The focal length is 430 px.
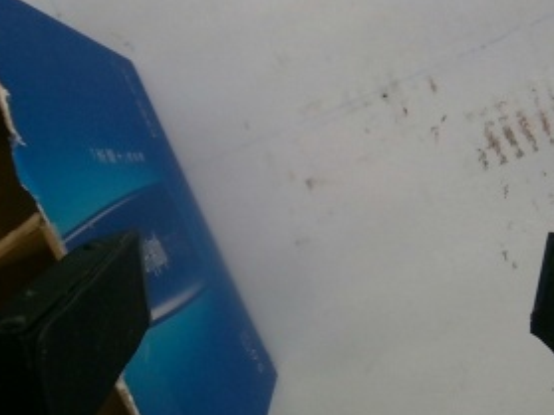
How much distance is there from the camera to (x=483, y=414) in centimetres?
30.8

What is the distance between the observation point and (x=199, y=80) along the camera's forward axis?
0.297 meters

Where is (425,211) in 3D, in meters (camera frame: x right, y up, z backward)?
(0.103, -0.003, -0.292)

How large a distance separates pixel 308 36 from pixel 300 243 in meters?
0.139

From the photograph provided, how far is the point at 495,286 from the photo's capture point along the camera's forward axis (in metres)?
0.294

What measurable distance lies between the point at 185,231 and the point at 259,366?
105mm

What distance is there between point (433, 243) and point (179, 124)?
7.65 inches

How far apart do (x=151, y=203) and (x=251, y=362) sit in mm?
123

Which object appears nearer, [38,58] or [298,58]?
[38,58]

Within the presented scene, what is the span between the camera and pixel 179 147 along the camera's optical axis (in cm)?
30.5

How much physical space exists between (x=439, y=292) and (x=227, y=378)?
16.0 cm

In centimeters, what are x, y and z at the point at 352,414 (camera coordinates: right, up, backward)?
(5.7, -15.6, -31.8)

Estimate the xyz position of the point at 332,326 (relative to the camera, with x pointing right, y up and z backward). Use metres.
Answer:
(0.041, -0.087, -0.310)

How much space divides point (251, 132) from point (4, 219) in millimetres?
162

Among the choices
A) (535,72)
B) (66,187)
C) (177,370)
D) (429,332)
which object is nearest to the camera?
(66,187)

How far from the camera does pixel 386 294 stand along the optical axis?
30.3cm

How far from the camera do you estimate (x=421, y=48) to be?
0.916ft

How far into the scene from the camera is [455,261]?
0.966 ft

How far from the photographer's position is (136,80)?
11.44 inches

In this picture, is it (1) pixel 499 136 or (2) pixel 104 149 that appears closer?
(2) pixel 104 149

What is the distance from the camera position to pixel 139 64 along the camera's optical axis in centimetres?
30.0

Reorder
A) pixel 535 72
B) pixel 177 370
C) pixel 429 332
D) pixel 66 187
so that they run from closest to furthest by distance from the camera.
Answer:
1. pixel 66 187
2. pixel 177 370
3. pixel 535 72
4. pixel 429 332

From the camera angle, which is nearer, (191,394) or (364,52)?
(191,394)
